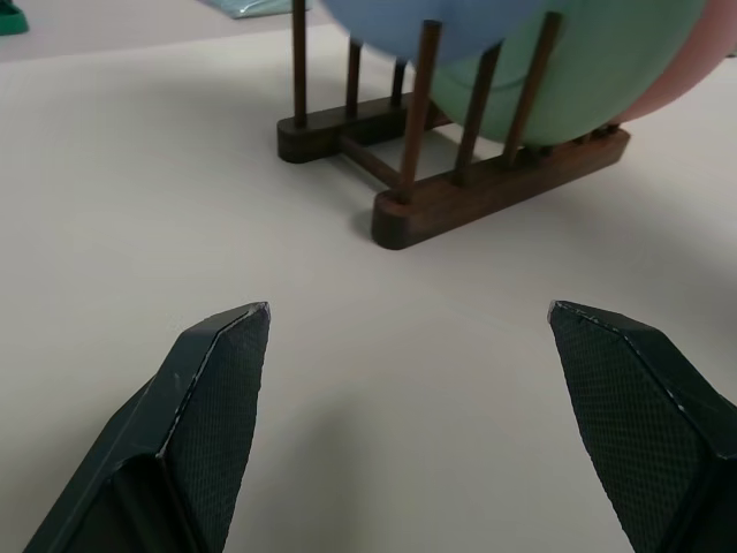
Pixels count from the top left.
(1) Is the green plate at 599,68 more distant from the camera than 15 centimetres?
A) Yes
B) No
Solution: A
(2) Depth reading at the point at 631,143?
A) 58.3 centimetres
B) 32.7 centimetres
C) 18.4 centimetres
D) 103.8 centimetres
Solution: B
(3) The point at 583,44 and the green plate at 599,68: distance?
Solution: 1.4 centimetres
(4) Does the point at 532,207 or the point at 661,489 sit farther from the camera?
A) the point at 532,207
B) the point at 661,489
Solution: A
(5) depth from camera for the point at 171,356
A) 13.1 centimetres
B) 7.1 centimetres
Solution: B
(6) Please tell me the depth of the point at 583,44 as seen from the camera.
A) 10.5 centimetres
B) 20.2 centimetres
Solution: B
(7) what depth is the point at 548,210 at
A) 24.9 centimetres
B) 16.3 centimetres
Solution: A
